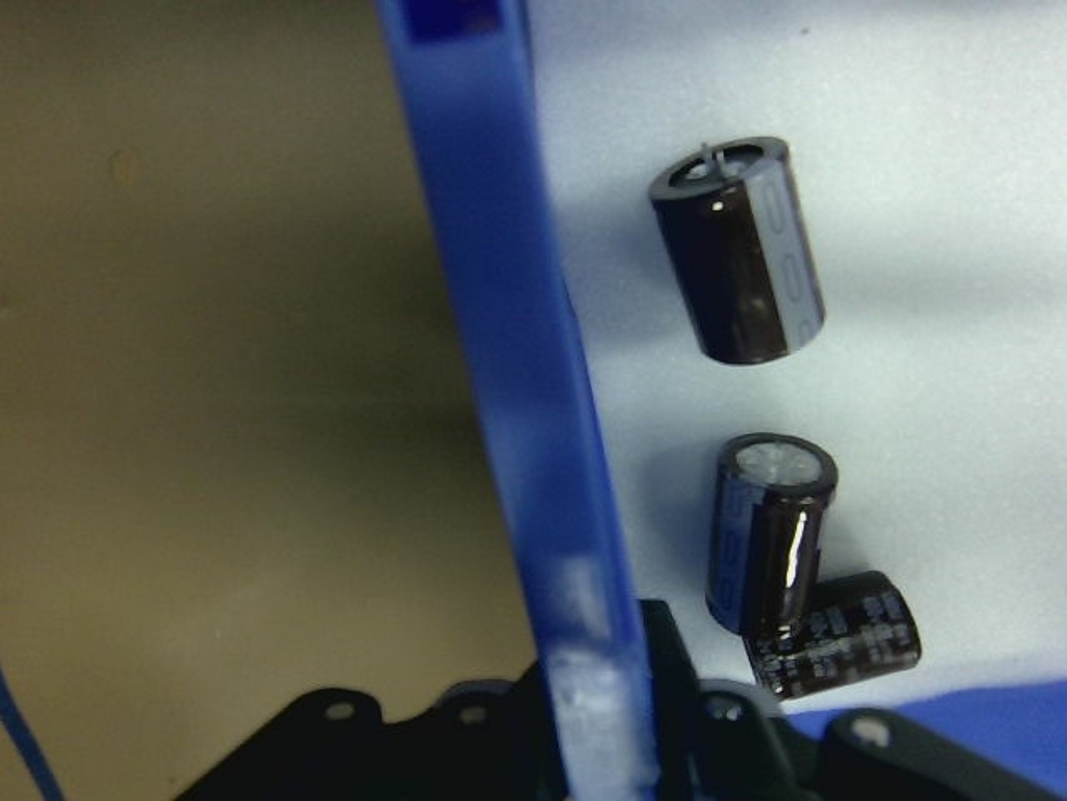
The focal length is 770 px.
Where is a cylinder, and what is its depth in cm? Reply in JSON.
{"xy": [727, 207], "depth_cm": 15.8}
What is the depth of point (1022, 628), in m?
0.251
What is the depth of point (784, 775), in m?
0.097
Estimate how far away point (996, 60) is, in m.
0.176
